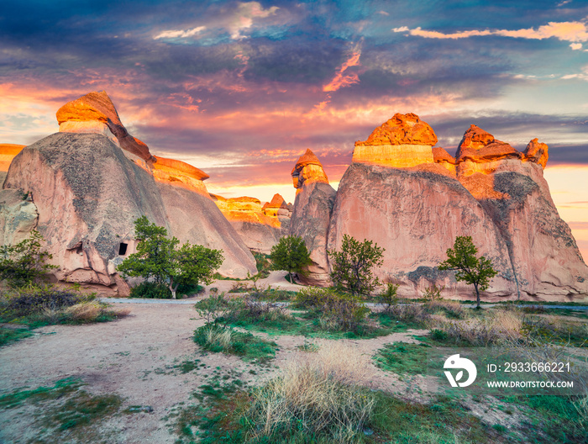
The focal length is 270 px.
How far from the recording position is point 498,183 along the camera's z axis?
948 inches

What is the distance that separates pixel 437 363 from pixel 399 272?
16.1 metres

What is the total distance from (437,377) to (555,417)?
1596 mm

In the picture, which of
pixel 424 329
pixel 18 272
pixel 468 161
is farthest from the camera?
pixel 468 161

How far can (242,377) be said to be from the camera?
4469 millimetres

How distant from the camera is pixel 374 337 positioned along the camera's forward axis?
765 centimetres

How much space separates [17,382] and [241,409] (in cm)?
322

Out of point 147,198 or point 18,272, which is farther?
point 147,198

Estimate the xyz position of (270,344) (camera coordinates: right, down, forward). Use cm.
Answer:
(-54, 287, 636)

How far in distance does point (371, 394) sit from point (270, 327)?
4.79m

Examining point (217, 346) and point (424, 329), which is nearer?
point (217, 346)

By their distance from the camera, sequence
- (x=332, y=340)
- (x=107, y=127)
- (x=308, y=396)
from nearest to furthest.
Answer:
(x=308, y=396) < (x=332, y=340) < (x=107, y=127)

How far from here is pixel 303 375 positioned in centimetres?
381

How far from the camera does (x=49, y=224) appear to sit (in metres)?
16.5

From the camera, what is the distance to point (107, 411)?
10.5 ft

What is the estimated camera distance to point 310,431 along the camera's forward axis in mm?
3074

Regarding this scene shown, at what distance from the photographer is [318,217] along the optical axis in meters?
25.7

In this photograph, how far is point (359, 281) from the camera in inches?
578

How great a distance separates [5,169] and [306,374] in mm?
33588

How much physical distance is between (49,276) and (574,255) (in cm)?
3680

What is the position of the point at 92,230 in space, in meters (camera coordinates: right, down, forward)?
(-11.74, 0.51, 15.80)

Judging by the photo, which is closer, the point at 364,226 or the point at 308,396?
the point at 308,396

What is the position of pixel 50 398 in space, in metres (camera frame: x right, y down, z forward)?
(-3.03, 2.19, 3.37)
